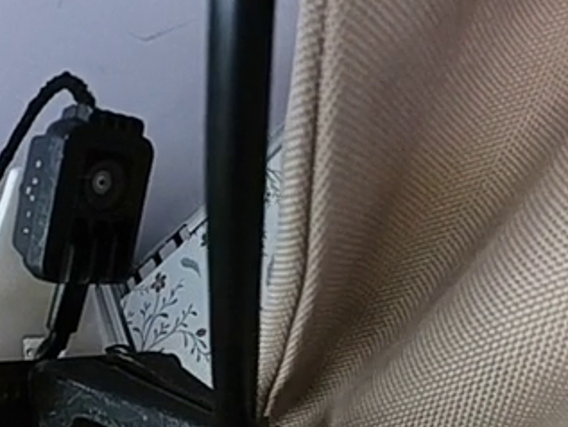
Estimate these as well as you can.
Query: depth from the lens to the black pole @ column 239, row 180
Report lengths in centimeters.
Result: The depth is 6 centimeters.
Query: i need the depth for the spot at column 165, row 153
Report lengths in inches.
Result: Around 23 inches.
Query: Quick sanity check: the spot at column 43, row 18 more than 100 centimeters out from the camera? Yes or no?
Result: no
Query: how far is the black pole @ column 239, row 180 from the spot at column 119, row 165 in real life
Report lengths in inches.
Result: Just about 5 inches.
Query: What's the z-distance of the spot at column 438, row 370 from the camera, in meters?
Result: Its depth is about 0.09 meters.
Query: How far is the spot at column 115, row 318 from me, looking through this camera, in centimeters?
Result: Roughly 57 centimeters from the viewpoint.
